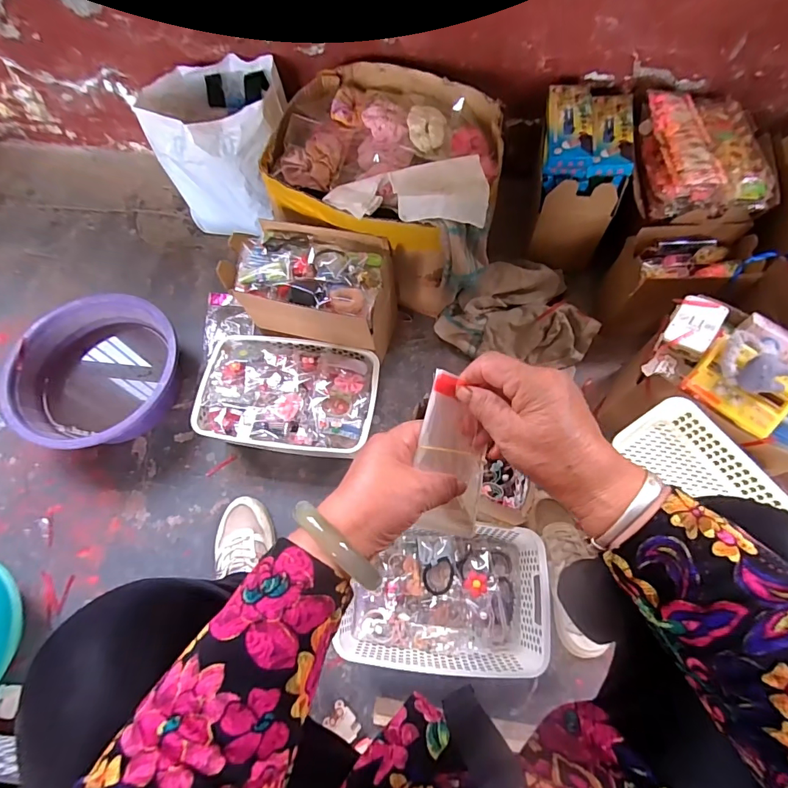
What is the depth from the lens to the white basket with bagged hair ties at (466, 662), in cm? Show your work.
Edges: (332, 640), (551, 639)
Physical span parallel to the image plane ≈ 33.1 cm
Span in pixels = √((551 - 332)² + (640 - 639)²) = 219 px
Focal length ≈ 440 px
Depth = focal length × physical span / span in pixels = 440 × 33.1 / 219 = 66.5 cm
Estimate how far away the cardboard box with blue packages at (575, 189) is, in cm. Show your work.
Edges: (589, 83), (565, 273)
Physical span parallel to the image plane ≈ 36.5 cm
Span in pixels = √((589 - 565)² + (273 - 83)²) = 192 px
Depth = focal length × physical span / span in pixels = 440 × 36.5 / 192 = 83.6 cm
